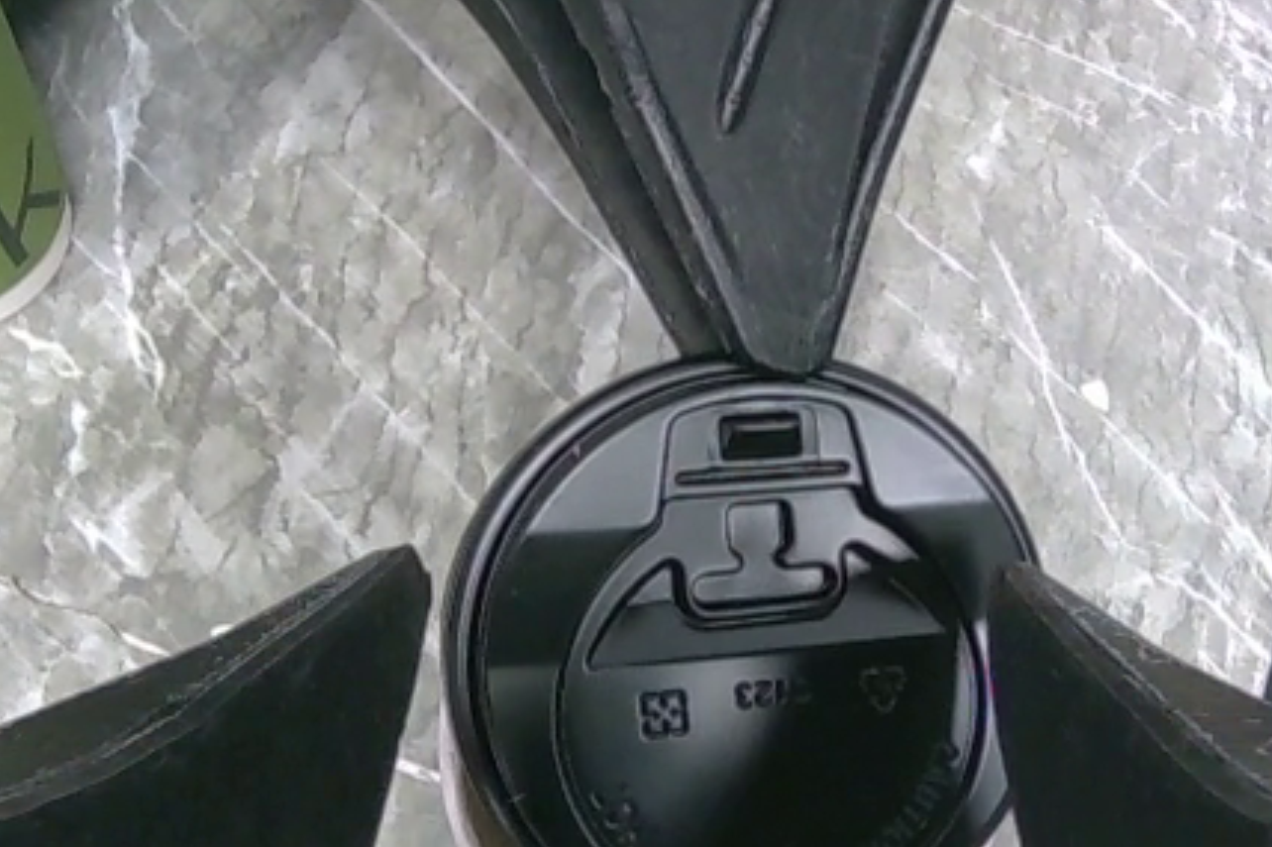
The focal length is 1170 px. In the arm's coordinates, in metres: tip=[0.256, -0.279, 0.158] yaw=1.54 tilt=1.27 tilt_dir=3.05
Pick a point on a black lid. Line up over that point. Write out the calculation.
Black lid: at (753, 714)
Where the gripper would land: (693, 602)
Offset right in the picture ~ 0.009 m
Offset up in the picture ~ -0.015 m
Picture right, in the arm's axes = (cos(yaw), sin(yaw)) = (cos(1.54), sin(1.54)) = (0.031, 1.000)
Picture up, in the arm's axes = (-sin(yaw), cos(yaw)) = (-1.000, 0.031)
Move = offset right * picture right + offset up * picture up = 0.009 * (0.031, 1.000) + (-0.015) * (-1.000, 0.031) = (0.015, 0.009) m
Target = tip + move = (0.256, -0.279) + (0.015, 0.009) = (0.271, -0.270) m
Distance to move = sqrt(0.015**2 + 0.009**2) = 0.017 m
Already lined up (within 0.02 m)? 0.017 < 0.02, so yes
